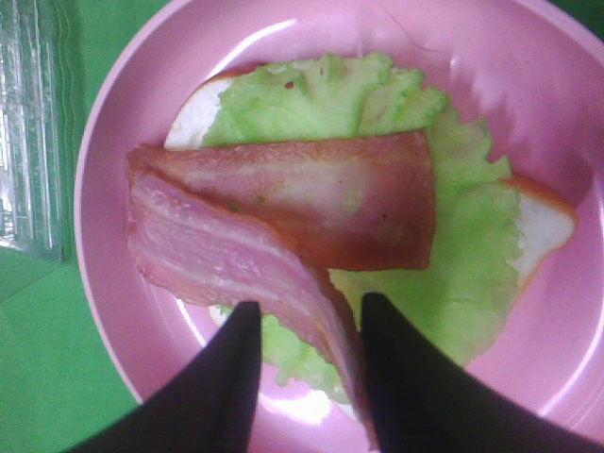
Question: If the robot picked up the plate at (516, 63), would it need to carry it left or right to reach the bacon strip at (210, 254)?
Answer: Left

Question: To land on the bacon strip, should the plate at (516, 63) move up or down on screen?
Answer: Down

